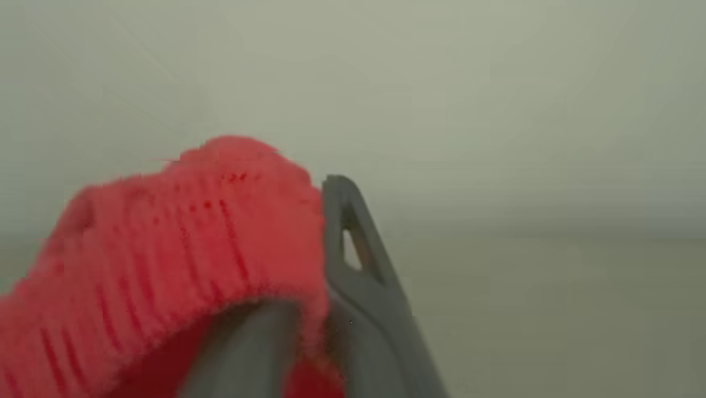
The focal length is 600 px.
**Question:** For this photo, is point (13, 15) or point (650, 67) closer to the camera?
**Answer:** point (13, 15)

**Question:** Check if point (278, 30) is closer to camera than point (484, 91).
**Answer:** yes

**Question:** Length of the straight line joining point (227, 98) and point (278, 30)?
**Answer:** about 6.0 cm

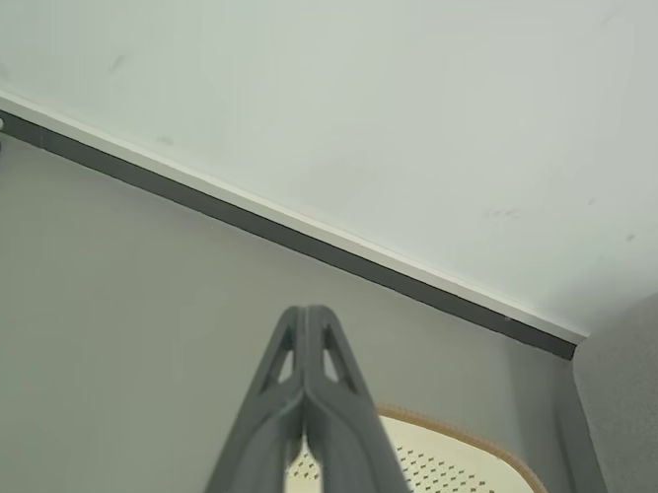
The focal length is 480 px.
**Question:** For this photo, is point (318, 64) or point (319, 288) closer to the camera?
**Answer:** point (318, 64)

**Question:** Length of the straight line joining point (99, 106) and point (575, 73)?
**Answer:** about 61.9 cm

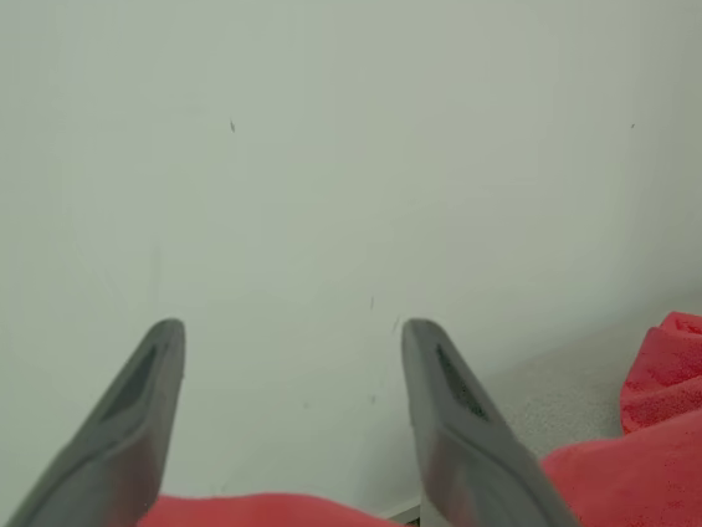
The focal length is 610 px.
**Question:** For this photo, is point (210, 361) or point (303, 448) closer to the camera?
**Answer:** point (210, 361)

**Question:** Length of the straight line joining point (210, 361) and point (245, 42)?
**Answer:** about 30.4 cm

